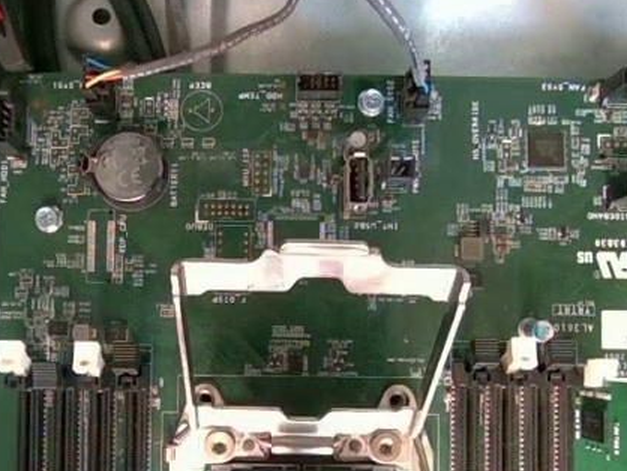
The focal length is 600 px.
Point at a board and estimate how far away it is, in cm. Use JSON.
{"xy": [500, 185], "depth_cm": 17.5}
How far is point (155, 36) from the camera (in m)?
0.189
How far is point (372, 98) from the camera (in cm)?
17.4
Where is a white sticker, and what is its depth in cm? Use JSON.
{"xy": [623, 324], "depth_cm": 17.3}
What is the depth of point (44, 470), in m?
0.169
